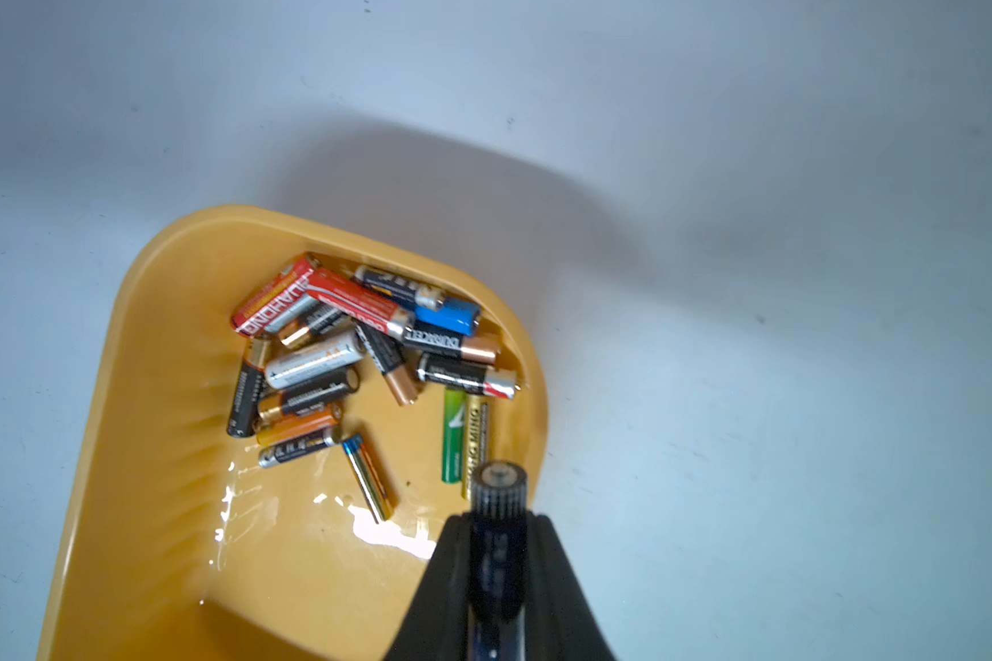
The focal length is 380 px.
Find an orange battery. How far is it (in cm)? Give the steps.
Pixel: (295, 426)
Endpoints: (256, 438), (342, 411)
Span in the image = √((342 − 256)² + (438 − 411)²) = 90 px
Physical span ≈ 4.6 cm
Depth = focal length × physical span ÷ span in the image = 380 × 4.6 ÷ 90 = 19.4 cm
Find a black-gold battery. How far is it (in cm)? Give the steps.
Pixel: (258, 350)
Endpoints: (238, 437), (261, 336)
Span in the image = √((261 − 238)² + (437 − 336)²) = 104 px
Physical span ≈ 5.0 cm
Depth = focal length × physical span ÷ span in the image = 380 × 5.0 ÷ 104 = 18.3 cm
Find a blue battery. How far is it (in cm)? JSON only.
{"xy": [459, 314], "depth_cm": 17.0}
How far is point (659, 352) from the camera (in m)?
0.184
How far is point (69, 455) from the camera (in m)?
0.219
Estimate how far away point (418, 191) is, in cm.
19.4
